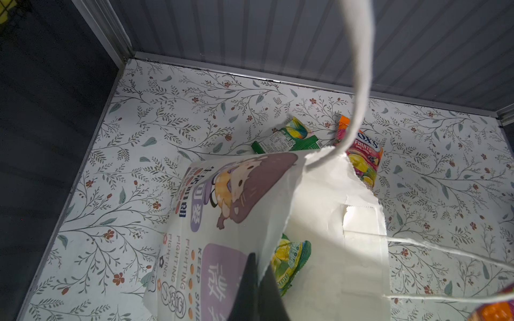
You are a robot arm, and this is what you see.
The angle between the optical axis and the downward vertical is 22°.
